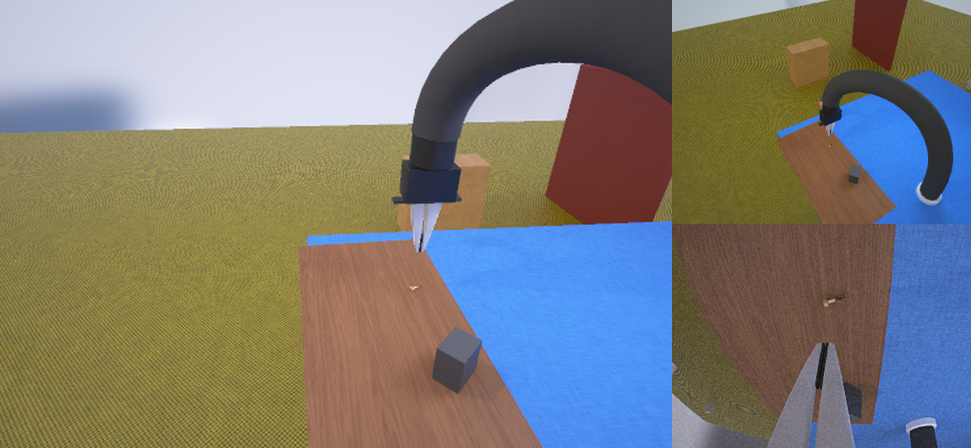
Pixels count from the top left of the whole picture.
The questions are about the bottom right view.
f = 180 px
What is the Euclidean distance between the bolt at x=834, y=299 and the point at x=762, y=329? Answer: Around 4.6 in.
Need depth of the bolt at x=834, y=299 from the camera. Answer: Depth: 7.6 in.
the point at x=676, y=356 vs the point at x=784, y=400, which is further away Answer: The point at x=676, y=356 is deeper.
the depth at the point at x=762, y=329? Answer: Maybe 9.8 in.
what is distance of the point at x=886, y=350 to the camera Answer: About 9.5 in from the camera.
